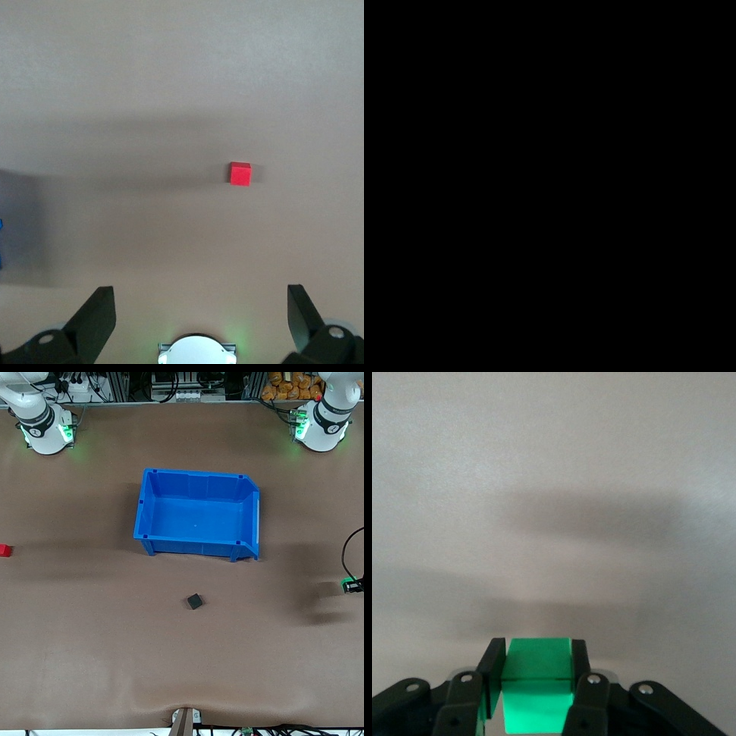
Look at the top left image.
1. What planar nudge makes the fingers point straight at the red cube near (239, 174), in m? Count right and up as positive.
[0.047, 0.033]
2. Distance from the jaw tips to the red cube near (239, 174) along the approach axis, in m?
0.371
